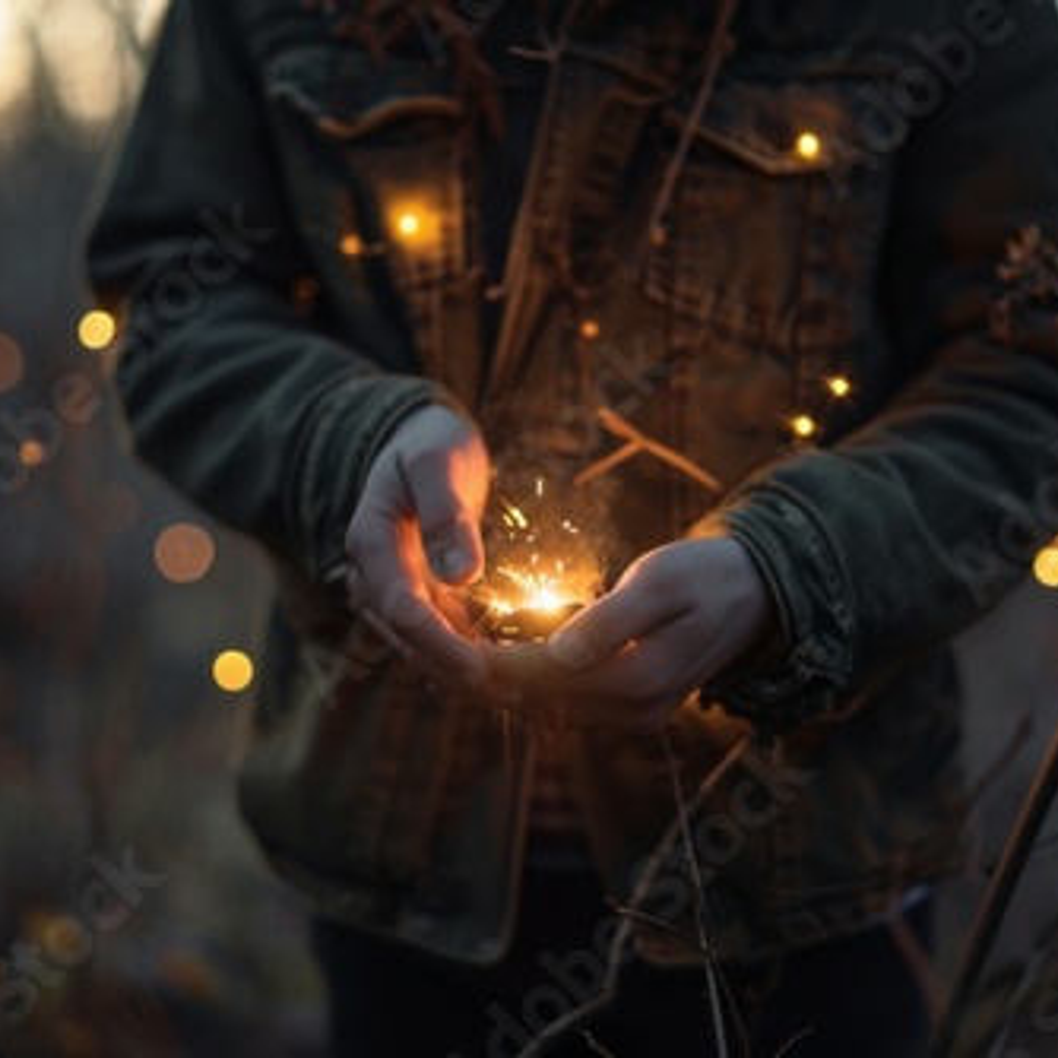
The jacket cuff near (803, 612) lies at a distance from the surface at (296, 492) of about 30 centimeters.
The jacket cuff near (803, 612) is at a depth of 137 centimeters.
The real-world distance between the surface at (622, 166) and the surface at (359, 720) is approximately 34 centimeters.
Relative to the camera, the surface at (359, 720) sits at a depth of 157 centimeters.
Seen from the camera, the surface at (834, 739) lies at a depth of 152 centimeters.
